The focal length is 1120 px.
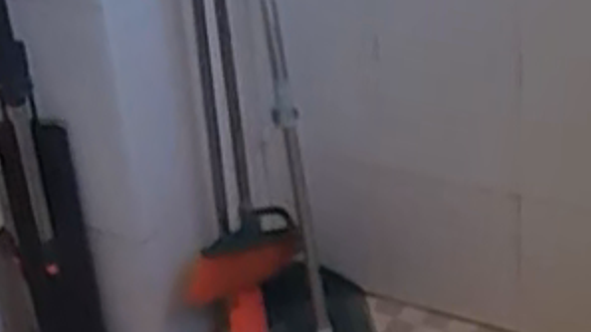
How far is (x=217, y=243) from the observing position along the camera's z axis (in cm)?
184.0

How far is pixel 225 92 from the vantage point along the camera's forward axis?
67.59 inches

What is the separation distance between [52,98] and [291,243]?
18.62 inches

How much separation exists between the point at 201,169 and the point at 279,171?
198 millimetres

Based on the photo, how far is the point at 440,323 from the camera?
2031 mm

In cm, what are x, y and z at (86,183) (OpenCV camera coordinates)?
(-33.7, 2.8, 184.0)

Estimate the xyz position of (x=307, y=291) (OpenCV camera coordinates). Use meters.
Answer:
(0.021, 0.217, 1.945)

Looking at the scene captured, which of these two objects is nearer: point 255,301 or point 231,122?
point 231,122

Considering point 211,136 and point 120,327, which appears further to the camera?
point 120,327

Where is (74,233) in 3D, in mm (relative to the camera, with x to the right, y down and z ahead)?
(-346, 106, 1790)

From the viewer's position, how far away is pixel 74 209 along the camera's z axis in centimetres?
177.0

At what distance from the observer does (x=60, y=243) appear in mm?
1807

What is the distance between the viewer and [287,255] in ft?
6.34

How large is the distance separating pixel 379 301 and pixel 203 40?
0.67 metres

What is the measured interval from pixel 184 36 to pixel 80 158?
27.9cm

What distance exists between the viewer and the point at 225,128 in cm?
174.3

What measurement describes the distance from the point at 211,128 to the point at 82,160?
0.723 ft

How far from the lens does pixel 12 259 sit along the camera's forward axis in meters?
1.89

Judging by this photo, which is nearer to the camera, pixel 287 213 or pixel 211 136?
pixel 211 136

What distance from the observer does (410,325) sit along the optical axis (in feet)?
6.67

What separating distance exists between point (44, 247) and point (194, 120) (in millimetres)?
325
